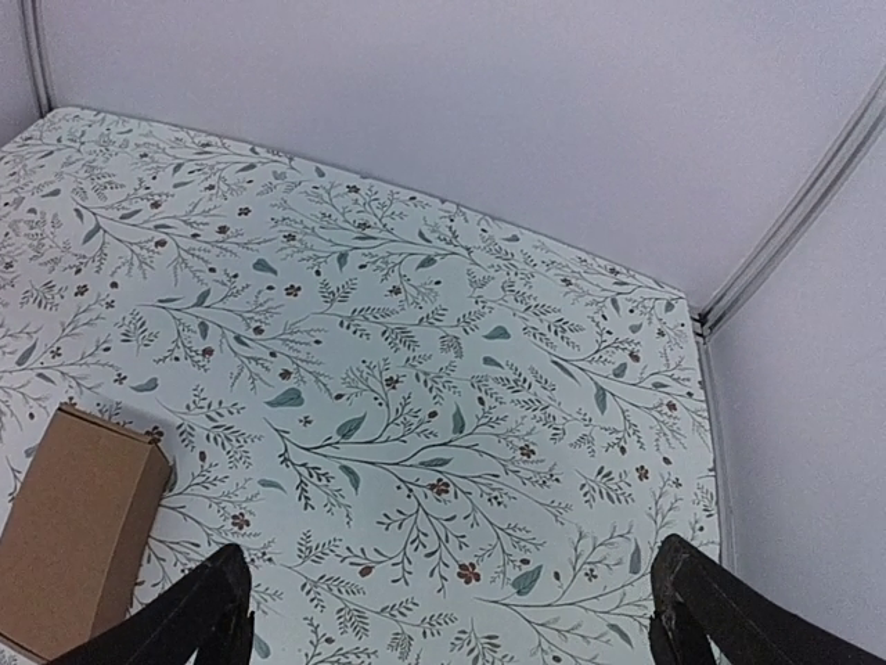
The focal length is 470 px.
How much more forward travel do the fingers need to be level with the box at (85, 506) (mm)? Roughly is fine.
106 mm.
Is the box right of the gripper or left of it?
Left.
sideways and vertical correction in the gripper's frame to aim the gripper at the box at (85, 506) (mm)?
Left by 243 mm, down by 121 mm.
